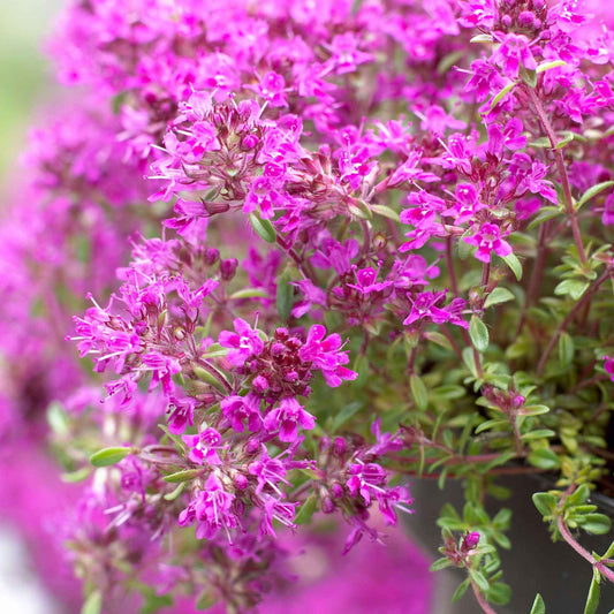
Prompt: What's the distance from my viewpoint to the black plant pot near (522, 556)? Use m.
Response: About 0.229 m from the camera.

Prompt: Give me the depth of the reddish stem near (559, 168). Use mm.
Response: It's roughly 201 mm from the lens.

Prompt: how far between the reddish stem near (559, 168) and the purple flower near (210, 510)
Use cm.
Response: Estimated: 8.2 cm.

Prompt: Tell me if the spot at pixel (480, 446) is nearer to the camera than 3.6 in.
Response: no

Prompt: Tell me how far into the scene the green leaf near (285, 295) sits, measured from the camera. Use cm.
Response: 21.1 cm or so.

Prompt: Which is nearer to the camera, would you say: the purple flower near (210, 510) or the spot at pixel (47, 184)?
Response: The purple flower near (210, 510) is closer.

